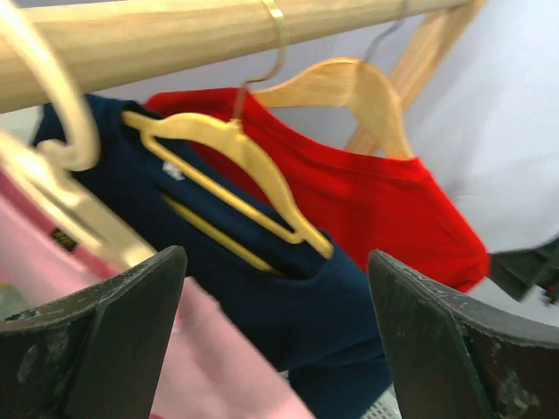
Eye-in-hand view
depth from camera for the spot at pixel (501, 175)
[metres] 0.679 m
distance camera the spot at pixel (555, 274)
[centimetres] 40.8 cm
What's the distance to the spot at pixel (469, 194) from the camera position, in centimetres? 74.2 cm
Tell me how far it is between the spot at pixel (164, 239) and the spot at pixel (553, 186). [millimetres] 685 mm
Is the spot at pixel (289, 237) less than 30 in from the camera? yep
